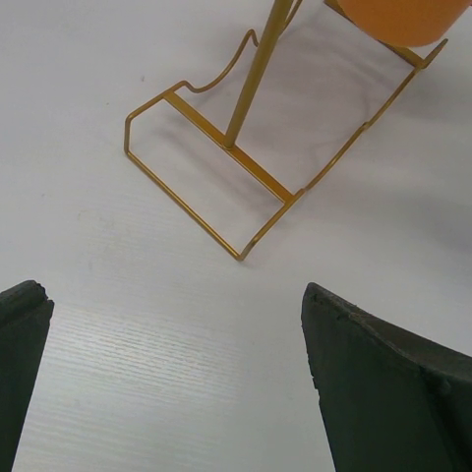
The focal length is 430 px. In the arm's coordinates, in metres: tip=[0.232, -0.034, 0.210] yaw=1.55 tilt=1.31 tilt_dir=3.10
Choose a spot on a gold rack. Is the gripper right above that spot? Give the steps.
Gold rack: pixel (219, 138)
Spot straight below the gripper: (156, 367)
Gap right in the image: about 0.046 m
Gap up in the image: about 0.187 m
Image right, in the arm's axes = (cos(yaw), sin(yaw)) = (cos(1.55), sin(1.55)) = (0.021, 1.000)
Image up, in the arm's axes = (-sin(yaw), cos(yaw)) = (-1.000, 0.021)
Move = gap right * image right + gap up * image up = 0.046 * (0.021, 1.000) + 0.187 * (-1.000, 0.021) = (-0.186, 0.050) m
Target = tip + move = (0.232, -0.034) + (-0.186, 0.050) = (0.046, 0.016) m
Length of the move = sqrt((-0.186)^2 + 0.050^2) = 0.193 m
Lined up (within 0.02 m)? 0.193 >= 0.02, so no
